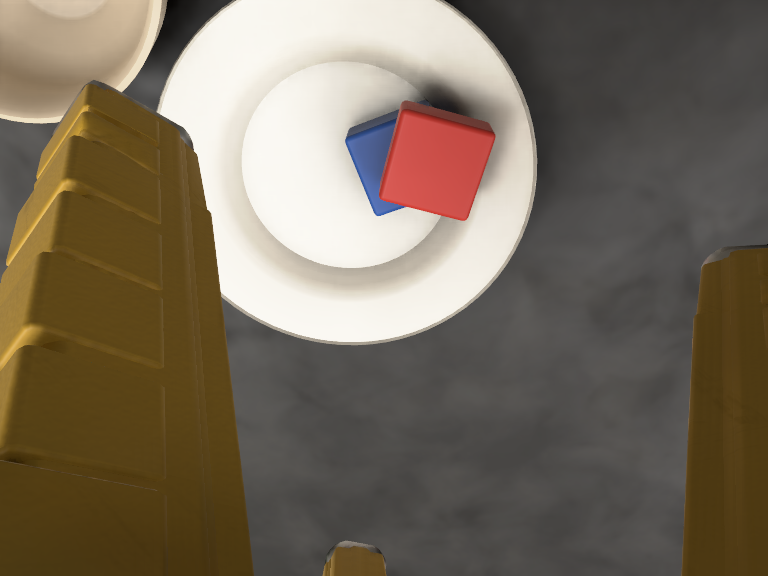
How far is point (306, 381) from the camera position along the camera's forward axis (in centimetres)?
31.3

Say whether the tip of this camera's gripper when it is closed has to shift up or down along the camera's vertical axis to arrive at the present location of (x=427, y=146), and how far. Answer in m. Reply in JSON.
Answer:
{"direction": "up", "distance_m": 0.063}

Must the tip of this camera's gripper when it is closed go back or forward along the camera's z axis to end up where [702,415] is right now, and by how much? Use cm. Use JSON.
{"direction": "back", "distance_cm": 5.0}

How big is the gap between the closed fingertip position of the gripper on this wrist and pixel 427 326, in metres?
0.138

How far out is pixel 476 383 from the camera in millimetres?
310

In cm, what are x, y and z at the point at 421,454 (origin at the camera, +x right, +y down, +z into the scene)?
(2.0, 9.0, 33.3)

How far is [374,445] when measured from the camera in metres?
0.331

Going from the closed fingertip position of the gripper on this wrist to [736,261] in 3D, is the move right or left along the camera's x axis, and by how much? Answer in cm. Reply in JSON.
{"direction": "right", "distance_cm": 5.8}

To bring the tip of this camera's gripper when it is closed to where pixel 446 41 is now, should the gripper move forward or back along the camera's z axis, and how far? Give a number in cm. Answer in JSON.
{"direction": "forward", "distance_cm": 8.4}

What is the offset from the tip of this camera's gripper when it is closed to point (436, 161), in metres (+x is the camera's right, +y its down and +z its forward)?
(0.012, -0.058, 0.081)

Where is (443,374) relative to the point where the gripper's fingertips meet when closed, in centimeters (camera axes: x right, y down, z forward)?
(2.3, 2.9, 17.3)

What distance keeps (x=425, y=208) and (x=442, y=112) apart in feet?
0.112

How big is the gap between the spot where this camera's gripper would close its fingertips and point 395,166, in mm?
100

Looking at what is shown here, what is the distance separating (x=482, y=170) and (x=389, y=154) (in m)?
0.033

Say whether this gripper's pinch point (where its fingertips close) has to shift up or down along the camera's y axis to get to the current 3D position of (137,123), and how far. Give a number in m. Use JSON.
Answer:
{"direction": "up", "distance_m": 0.040}

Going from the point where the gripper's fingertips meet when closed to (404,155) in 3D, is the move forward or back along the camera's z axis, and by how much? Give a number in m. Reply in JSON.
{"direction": "forward", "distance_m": 0.081}

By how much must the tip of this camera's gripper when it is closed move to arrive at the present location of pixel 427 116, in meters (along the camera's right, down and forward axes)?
(0.008, -0.072, 0.075)

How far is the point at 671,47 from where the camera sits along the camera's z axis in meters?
0.235

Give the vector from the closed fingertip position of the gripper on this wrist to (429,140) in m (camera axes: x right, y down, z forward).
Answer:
(0.009, -0.065, 0.078)
